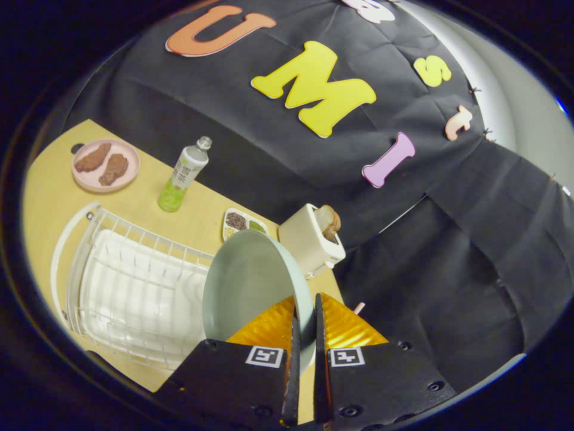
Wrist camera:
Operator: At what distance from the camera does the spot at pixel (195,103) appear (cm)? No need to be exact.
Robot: 44
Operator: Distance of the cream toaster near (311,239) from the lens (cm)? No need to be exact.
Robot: 55
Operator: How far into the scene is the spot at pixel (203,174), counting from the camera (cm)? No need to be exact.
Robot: 62
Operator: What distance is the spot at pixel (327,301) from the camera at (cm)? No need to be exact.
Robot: 12
